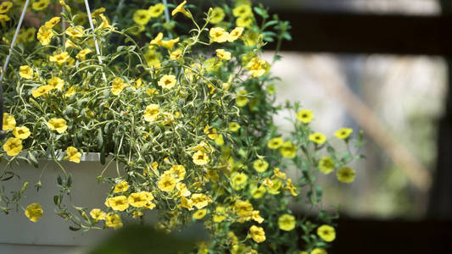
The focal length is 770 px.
what is distance of the hanging wire near x=64, y=28 to the camera
(Unit: m) Tell me briefly.
Looks like 1.30 m.

